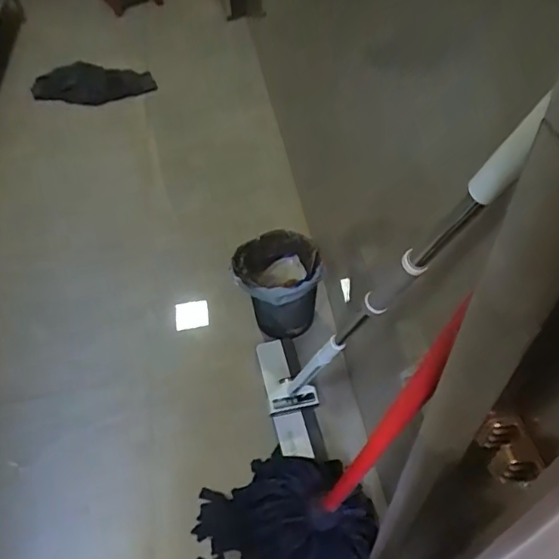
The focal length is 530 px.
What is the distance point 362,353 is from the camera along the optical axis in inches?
55.50

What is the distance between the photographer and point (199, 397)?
1673 mm

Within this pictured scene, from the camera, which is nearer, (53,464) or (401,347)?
(401,347)

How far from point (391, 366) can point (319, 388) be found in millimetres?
230

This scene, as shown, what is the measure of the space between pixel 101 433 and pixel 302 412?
0.64m

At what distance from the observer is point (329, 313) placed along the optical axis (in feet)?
5.71

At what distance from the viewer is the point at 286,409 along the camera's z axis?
1.46 m

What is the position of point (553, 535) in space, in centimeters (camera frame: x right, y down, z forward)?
(19.7, 18.4, 37.9)

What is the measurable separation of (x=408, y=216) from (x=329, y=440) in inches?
26.86

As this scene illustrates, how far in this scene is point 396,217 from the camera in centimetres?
140.6

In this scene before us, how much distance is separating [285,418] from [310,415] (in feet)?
0.26

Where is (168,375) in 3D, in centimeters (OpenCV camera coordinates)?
(-37.2, 32.2, 175.4)

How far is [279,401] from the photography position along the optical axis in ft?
4.74

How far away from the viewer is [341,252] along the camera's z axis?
5.081 feet

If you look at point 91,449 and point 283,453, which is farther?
point 91,449

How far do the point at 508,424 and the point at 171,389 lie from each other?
147.0 cm

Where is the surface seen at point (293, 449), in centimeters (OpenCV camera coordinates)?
(3.8, 45.7, 141.6)

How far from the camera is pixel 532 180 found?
33.0cm

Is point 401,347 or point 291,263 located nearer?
point 401,347

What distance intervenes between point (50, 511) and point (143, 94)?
5.534 feet

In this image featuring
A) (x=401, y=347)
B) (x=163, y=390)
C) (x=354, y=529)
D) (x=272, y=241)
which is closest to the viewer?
(x=354, y=529)

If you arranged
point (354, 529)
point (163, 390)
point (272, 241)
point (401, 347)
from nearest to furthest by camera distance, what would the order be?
point (354, 529) → point (401, 347) → point (272, 241) → point (163, 390)

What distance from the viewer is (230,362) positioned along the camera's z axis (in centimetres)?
166.4
